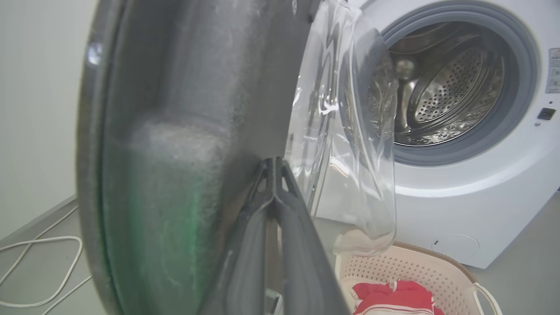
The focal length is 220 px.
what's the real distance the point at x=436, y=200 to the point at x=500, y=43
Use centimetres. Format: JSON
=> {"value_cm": 36.1}
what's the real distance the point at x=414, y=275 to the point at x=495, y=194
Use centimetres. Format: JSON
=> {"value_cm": 27.5}
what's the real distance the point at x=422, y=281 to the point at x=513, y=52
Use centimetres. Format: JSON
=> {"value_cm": 53.7}
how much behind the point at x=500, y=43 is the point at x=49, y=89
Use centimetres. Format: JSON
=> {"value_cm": 21.2}
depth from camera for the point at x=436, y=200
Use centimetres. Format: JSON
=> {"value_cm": 53.2}
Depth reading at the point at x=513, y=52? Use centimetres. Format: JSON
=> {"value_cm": 36.3}
